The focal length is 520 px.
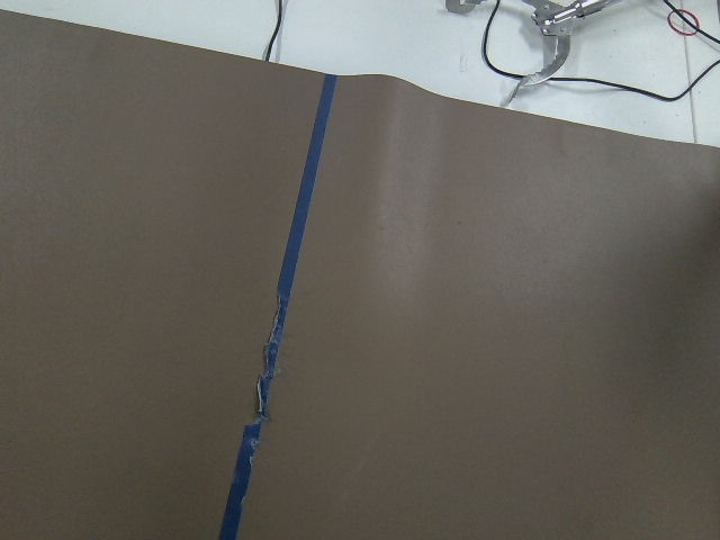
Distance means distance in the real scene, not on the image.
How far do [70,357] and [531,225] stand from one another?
1.119 ft

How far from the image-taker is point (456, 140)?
0.429 metres

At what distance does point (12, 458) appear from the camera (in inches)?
12.39

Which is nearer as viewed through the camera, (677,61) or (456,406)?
(456,406)

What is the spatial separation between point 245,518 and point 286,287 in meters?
0.149

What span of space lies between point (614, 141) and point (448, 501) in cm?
32.3

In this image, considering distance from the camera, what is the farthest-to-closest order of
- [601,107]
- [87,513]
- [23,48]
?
[601,107]
[23,48]
[87,513]

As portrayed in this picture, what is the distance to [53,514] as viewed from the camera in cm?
30.6

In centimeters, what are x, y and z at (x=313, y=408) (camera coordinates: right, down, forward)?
(-3.1, 8.9, 34.3)

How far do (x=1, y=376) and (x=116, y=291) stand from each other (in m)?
0.085

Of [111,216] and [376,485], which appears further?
[111,216]

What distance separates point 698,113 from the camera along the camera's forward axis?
603mm

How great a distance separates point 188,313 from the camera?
0.356 metres

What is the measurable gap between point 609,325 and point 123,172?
1.235 ft

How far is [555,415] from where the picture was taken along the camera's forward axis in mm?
358

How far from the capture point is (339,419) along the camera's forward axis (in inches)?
13.47

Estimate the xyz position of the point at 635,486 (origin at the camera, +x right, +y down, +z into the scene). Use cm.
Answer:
(18.2, 14.2, 34.6)

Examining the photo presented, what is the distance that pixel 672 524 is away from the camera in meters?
0.340

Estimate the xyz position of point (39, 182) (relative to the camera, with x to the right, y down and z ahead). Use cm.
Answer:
(-23.3, -6.5, 37.8)

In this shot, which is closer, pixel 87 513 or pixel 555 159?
pixel 87 513

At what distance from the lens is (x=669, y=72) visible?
62.0cm

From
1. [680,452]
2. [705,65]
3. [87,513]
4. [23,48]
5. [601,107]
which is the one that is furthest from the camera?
[705,65]

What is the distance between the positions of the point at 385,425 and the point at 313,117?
0.245 m
